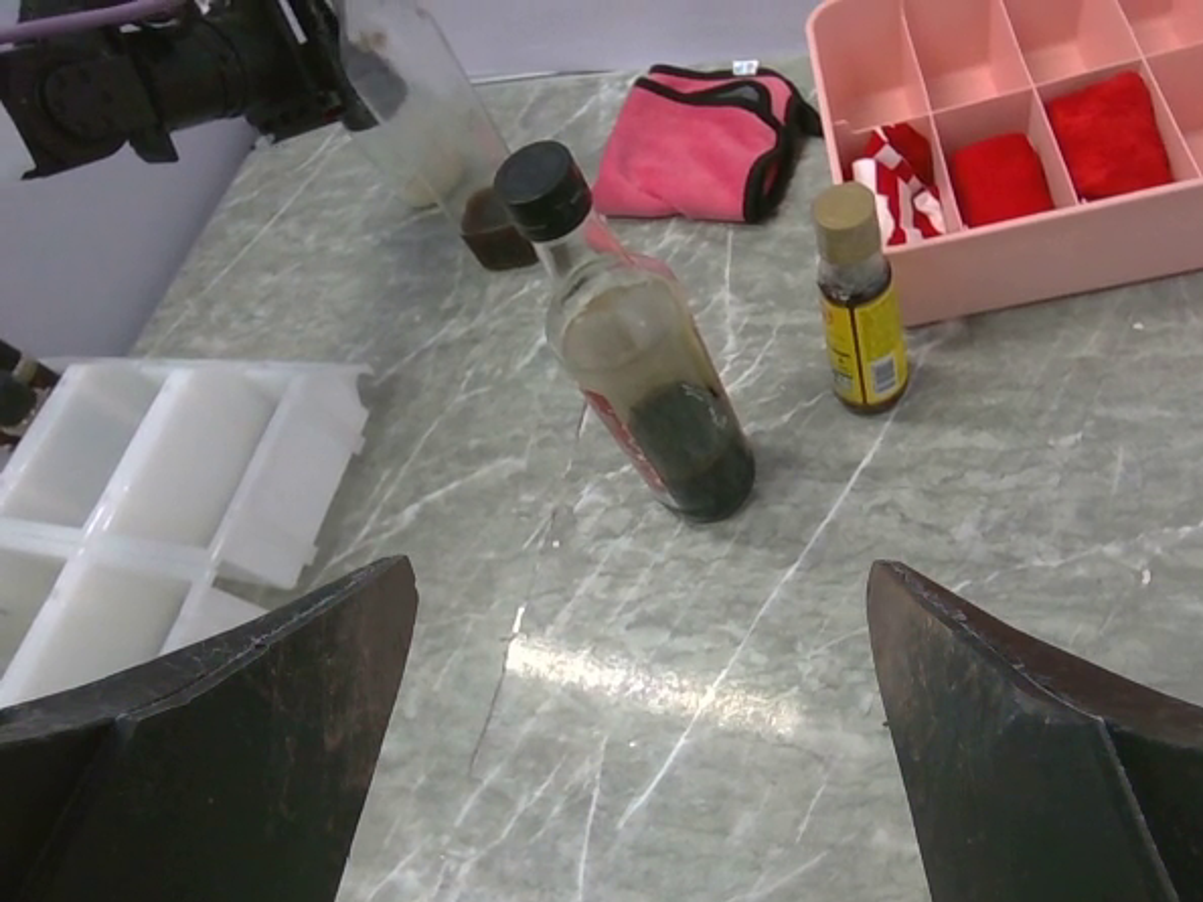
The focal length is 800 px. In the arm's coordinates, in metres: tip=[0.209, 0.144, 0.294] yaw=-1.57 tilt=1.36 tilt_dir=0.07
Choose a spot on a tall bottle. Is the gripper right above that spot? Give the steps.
Tall bottle: pixel (622, 333)
Where the gripper would land: (841, 778)
Offset right in the picture ≈ -0.053 m
Offset up in the picture ≈ 0.158 m
Picture right, in the arm's axes = (cos(yaw), sin(yaw)) = (cos(-1.57), sin(-1.57)) = (0.001, -1.000)
Picture up, in the arm's axes = (-sin(yaw), cos(yaw)) = (1.000, 0.001)
Move = offset right * picture right + offset up * picture up = -0.053 * (0.001, -1.000) + 0.158 * (1.000, 0.001) = (0.158, 0.053) m
New position = tip + move = (0.209, 0.144) + (0.158, 0.053) = (0.367, 0.197) m
Distance to move = sqrt(0.158^2 + 0.053^2) = 0.167 m
Lined up (within 0.02 m)? 0.167 >= 0.02, so no
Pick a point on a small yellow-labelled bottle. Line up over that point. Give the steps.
Small yellow-labelled bottle: pixel (861, 309)
Where the gripper would land: (841, 778)
Offset right in the picture ≈ 0.042 m
Offset up in the picture ≈ 0.210 m
Picture right, in the arm's axes = (cos(yaw), sin(yaw)) = (cos(-1.57), sin(-1.57)) = (0.001, -1.000)
Picture up, in the arm's axes = (-sin(yaw), cos(yaw)) = (1.000, 0.001)
Move = offset right * picture right + offset up * picture up = 0.042 * (0.001, -1.000) + 0.210 * (1.000, 0.001) = (0.210, -0.042) m
New position = tip + move = (0.209, 0.144) + (0.210, -0.042) = (0.419, 0.102) m
Distance to move = sqrt(0.210^2 + (-0.042)^2) = 0.214 m
Lined up before moving (within 0.02 m)? 0.214 >= 0.02, so no
